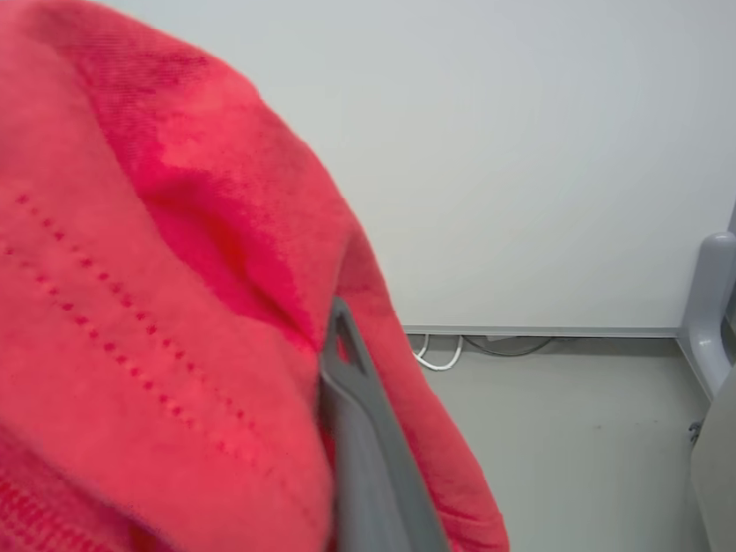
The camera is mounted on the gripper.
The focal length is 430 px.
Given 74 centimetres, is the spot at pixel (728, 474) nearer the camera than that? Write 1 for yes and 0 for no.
1
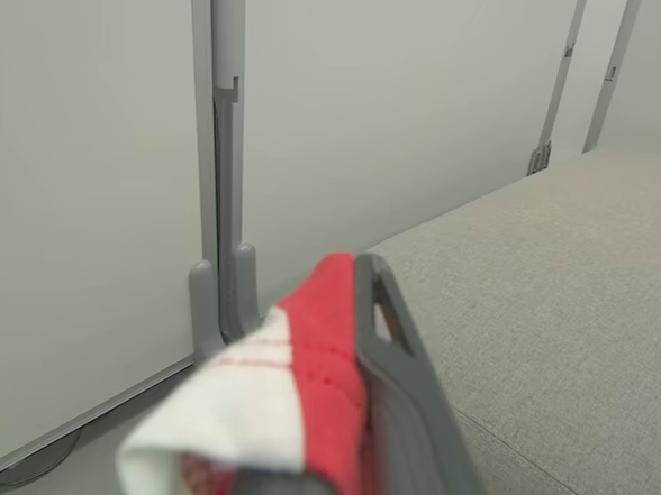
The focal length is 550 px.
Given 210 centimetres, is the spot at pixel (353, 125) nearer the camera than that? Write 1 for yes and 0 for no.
1
